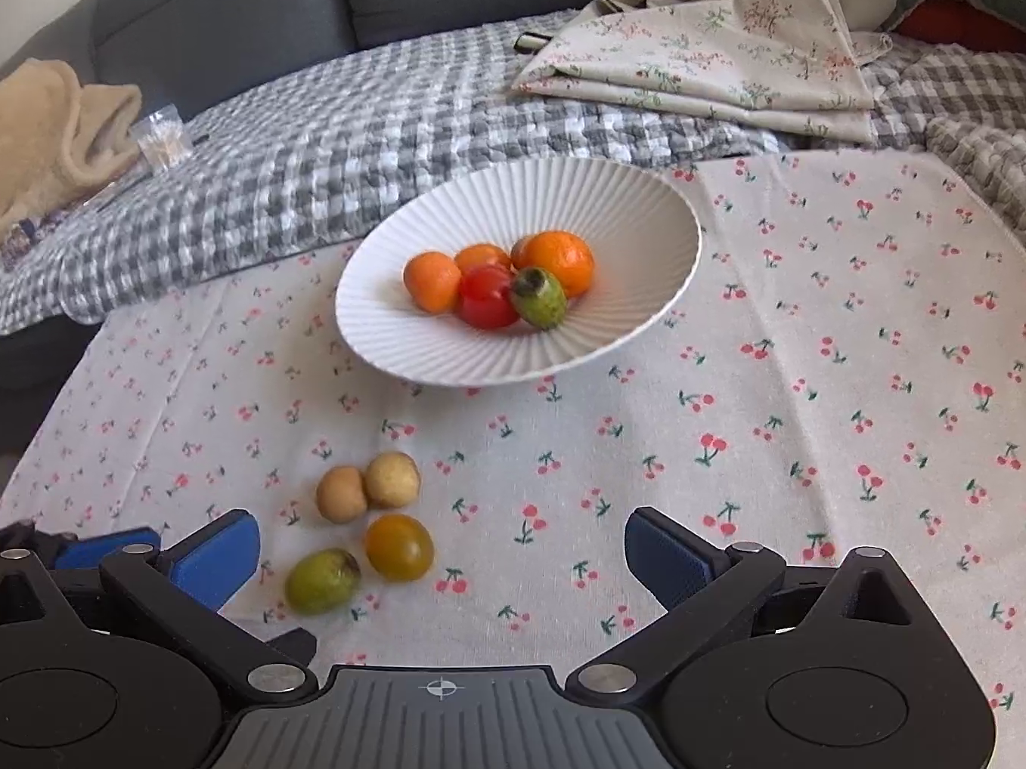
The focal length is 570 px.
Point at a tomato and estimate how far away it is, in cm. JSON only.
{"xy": [486, 307], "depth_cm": 31.4}
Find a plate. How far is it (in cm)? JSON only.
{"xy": [641, 232], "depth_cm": 31.8}
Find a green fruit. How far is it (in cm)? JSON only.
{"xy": [322, 583], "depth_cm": 23.2}
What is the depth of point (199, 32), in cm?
84.8
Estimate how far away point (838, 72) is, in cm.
33.1
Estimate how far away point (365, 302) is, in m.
0.34
